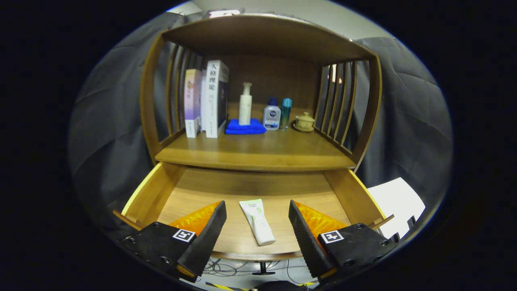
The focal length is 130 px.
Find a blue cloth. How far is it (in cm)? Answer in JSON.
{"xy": [255, 128], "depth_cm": 43.1}
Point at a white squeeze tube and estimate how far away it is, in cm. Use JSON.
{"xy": [252, 206], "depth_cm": 27.7}
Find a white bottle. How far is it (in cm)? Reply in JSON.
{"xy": [244, 103], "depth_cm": 43.0}
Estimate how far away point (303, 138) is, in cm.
44.7
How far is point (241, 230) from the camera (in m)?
0.228
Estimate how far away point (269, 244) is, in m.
0.198
